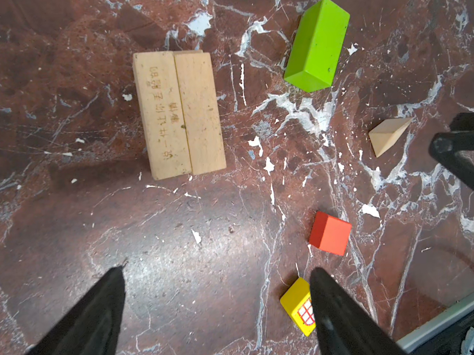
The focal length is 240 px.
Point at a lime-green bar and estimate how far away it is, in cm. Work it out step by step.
Location: (312, 63)
Opposite edges: (295, 39), (340, 51)
Apparent span = sqrt((340 - 295)**2 + (51 - 39)**2) = 47 px
Actual span ~ 3.8 cm
Distance from the camera = focal length * actual span / apparent span = 240 * 3.8 / 47 = 19.4 cm
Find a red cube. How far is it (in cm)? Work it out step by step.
Location: (329, 238)
Opposite edges: (312, 228), (348, 238)
Apparent span = sqrt((348 - 312)**2 + (238 - 228)**2) = 37 px
Actual span ~ 3.4 cm
Distance from the camera = focal length * actual span / apparent span = 240 * 3.4 / 37 = 22.1 cm
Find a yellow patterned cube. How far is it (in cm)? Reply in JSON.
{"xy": [296, 300], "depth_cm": 21.0}
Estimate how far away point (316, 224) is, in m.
0.23
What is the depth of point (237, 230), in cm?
20.5
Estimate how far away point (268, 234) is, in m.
0.21
